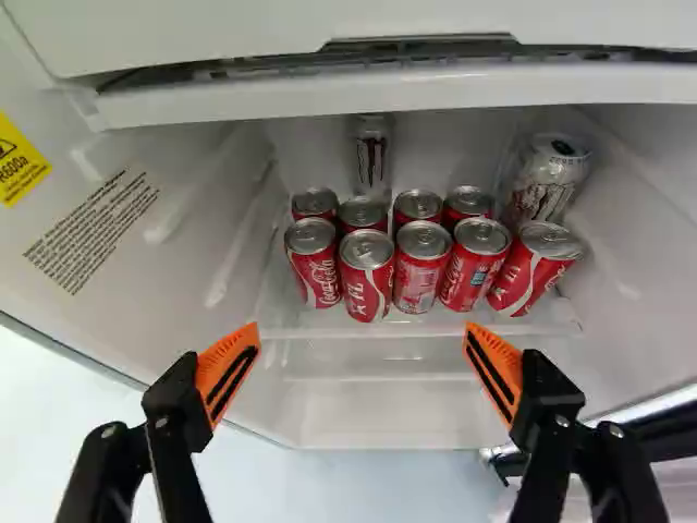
Which is nearer to us in this shot, the spot at <161, 81> or the spot at <337, 317>? Answer in a sentence.
For the spot at <161, 81> versus the spot at <337, 317>, closer to the camera is the spot at <161, 81>.
the depth at the spot at <477, 420>? No need to be exact. Answer in a sentence.
The camera's distance to the spot at <477, 420> comes out to 552 millimeters.
quick check: the spot at <539, 83> or the spot at <418, 434> closer to cam? Answer in a sentence.
Of the spot at <539, 83> and the spot at <418, 434>, the one in front from the camera's view is the spot at <539, 83>.
Work out how far the spot at <161, 81> is from the spot at <539, 83>. No need to be exact. Answer in a sentence.
The distance from the spot at <161, 81> to the spot at <539, 83> is 194 millimeters.
